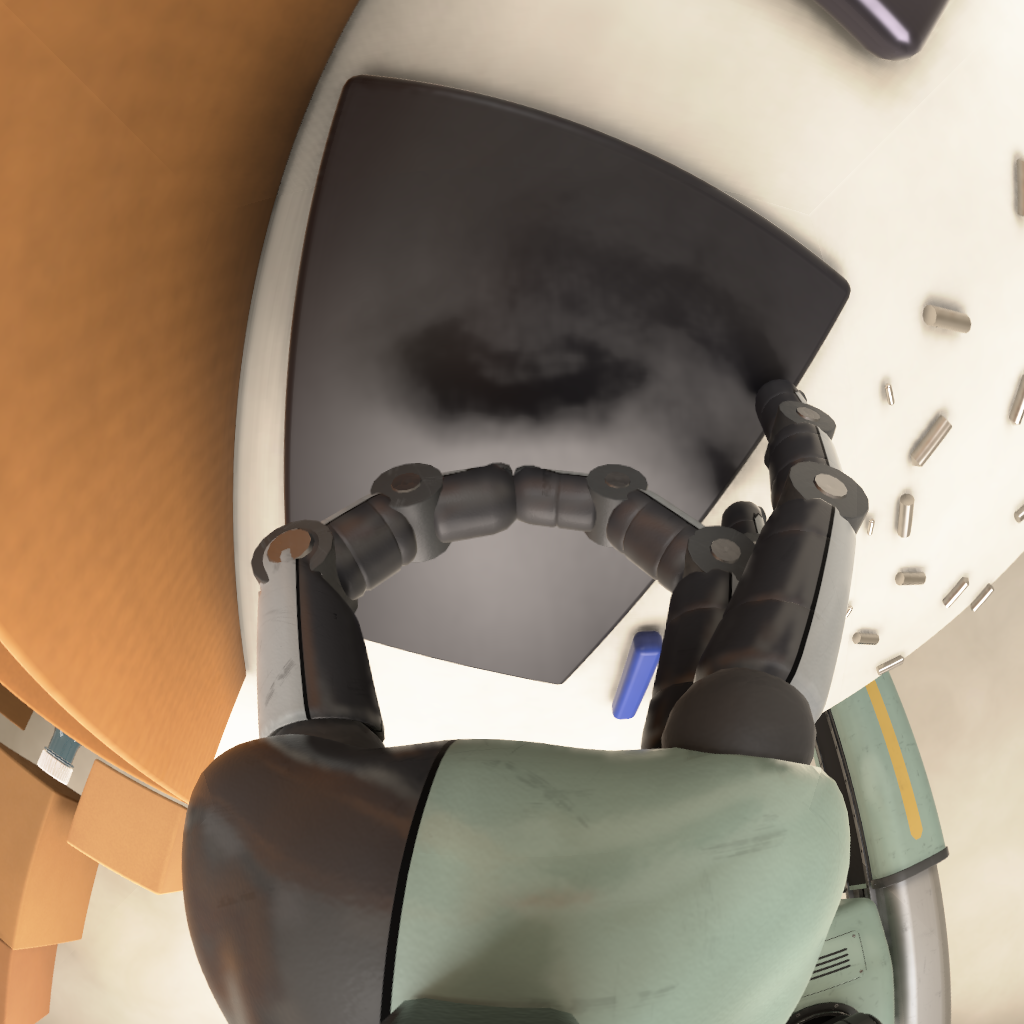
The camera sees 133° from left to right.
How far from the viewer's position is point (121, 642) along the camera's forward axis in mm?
95

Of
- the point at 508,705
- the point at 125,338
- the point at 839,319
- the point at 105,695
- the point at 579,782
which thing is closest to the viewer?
the point at 579,782

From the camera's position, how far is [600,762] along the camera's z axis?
0.036 metres

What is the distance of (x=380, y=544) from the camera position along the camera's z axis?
0.327 feet

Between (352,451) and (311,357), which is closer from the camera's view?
(311,357)

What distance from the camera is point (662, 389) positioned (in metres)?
0.123

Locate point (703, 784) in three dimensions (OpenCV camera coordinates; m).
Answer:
(0.017, 0.024, 0.031)

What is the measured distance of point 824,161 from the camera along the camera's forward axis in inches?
3.03

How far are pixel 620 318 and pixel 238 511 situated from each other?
7.07 inches

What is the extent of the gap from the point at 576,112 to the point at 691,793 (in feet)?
0.457

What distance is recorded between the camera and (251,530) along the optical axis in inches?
7.31

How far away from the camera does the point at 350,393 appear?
12.9 centimetres

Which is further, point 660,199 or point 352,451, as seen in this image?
point 352,451

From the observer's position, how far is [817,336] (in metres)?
0.106

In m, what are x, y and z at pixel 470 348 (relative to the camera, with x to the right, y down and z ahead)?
(-0.012, -0.047, 0.119)

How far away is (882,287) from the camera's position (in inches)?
3.86

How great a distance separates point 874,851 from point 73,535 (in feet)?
2.577

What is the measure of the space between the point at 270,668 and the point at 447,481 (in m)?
0.062

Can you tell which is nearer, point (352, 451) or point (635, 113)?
point (635, 113)

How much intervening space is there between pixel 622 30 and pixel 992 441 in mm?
242

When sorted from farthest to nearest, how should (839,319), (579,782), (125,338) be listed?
(839,319), (125,338), (579,782)

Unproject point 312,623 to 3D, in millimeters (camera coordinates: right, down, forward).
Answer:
(-37, 21, 75)

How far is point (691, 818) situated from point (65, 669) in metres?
0.136
